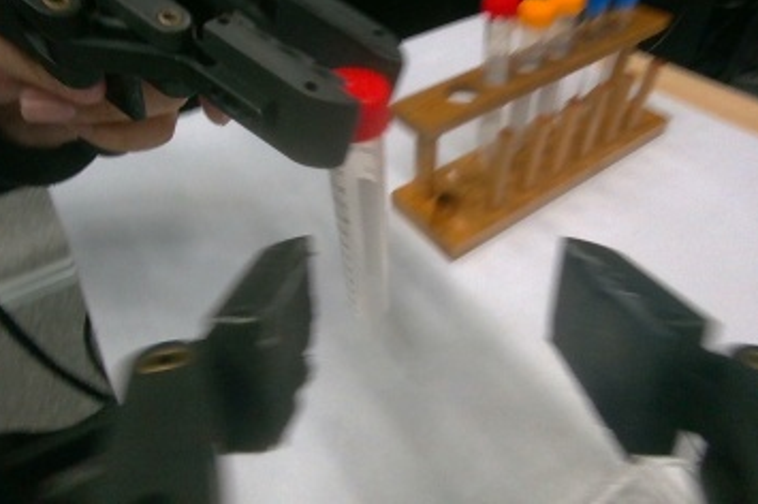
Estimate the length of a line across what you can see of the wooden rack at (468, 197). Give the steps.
Actual size ≈ 20.6 cm
Opposite edges: (394, 193), (653, 81)
Size in pixels = √((653 - 394)² + (193 - 81)²) = 282 px
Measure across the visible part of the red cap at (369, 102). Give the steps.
Actual size ≈ 1.9 cm
Opposite edges: (360, 69), (379, 134)
Size in pixels = √((379 - 360)² + (134 - 69)²) = 68 px
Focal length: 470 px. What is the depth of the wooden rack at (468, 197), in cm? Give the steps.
Distance = focal length · actual size / size in pixels = 470 · 20.6 / 282 = 34.3 cm
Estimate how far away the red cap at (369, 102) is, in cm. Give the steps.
Distance = focal length · actual size / size in pixels = 470 · 1.9 / 68 = 13.1 cm
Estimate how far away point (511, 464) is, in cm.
21.6
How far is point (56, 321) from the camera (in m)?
1.061
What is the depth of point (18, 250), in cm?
121.3
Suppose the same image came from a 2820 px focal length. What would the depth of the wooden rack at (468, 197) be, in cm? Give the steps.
Distance = focal length · actual size / size in pixels = 2820 · 20.6 / 282 = 206.0 cm
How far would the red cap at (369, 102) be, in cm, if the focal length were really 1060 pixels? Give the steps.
Distance = focal length · actual size / size in pixels = 1060 · 1.9 / 68 = 29.6 cm
